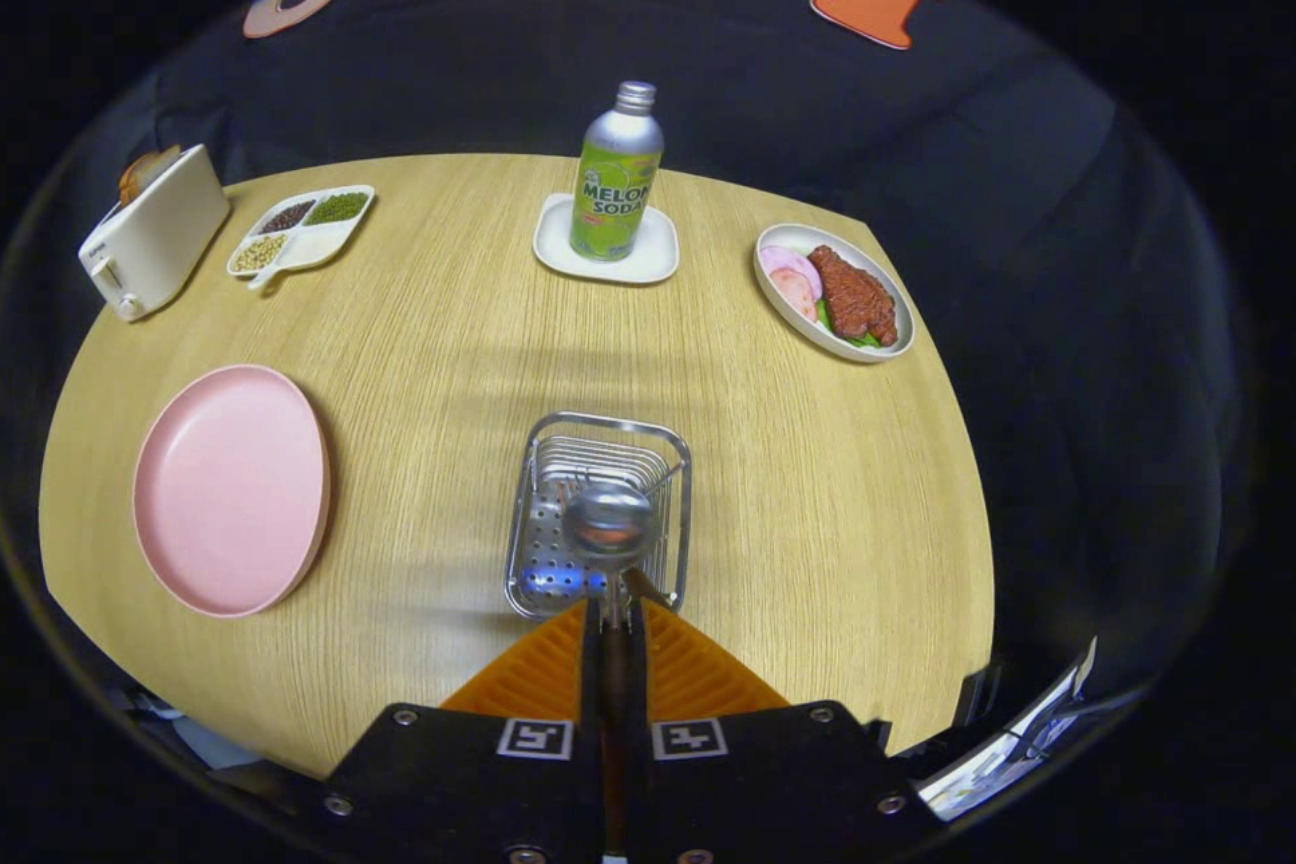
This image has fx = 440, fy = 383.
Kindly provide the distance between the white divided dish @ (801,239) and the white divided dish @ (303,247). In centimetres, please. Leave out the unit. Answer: 54.0
